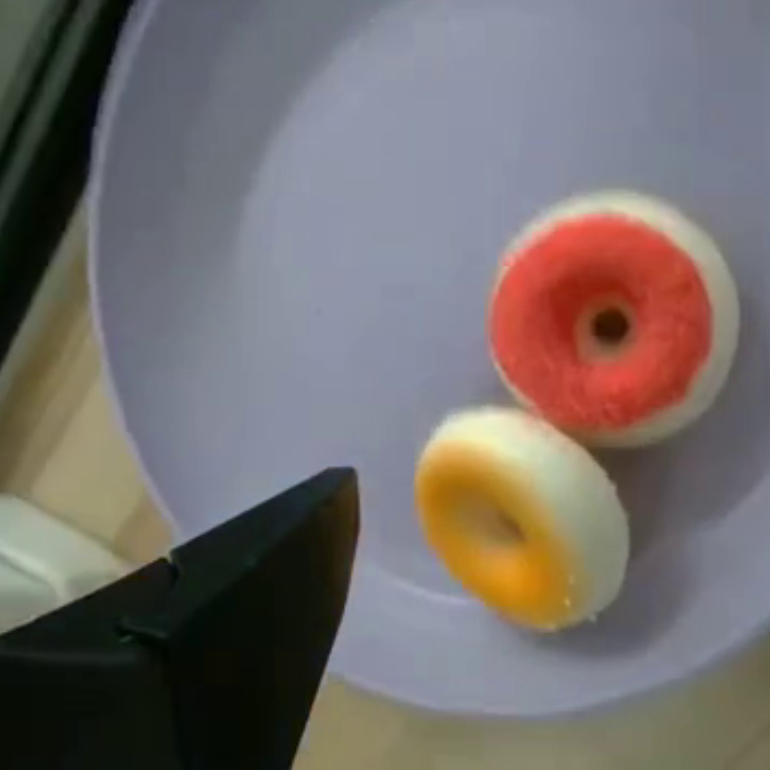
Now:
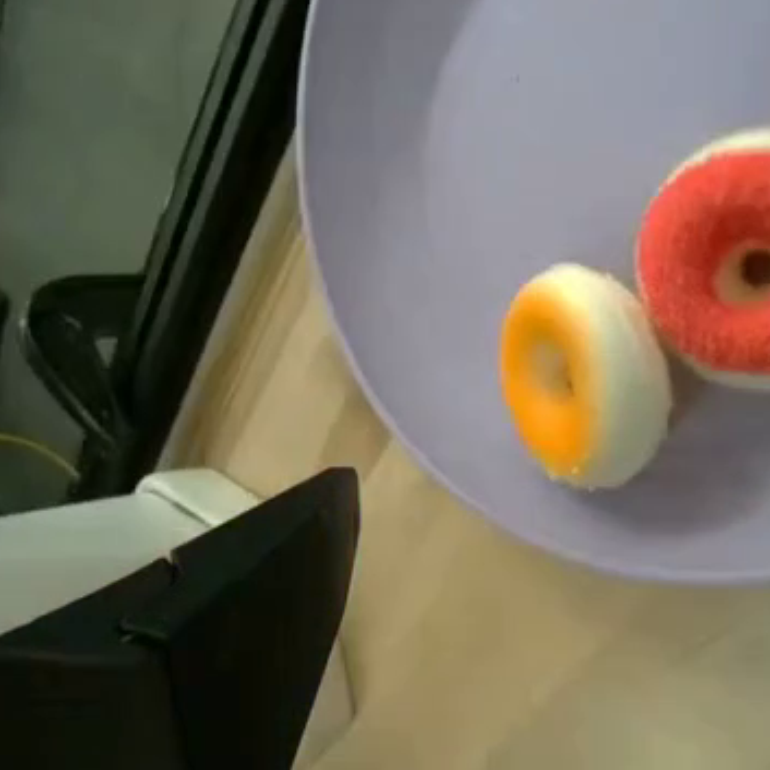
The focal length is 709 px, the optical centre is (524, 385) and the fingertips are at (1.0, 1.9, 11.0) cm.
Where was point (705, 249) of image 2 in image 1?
[557, 319]
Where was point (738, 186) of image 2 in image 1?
[572, 252]
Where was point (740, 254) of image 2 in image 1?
[590, 315]
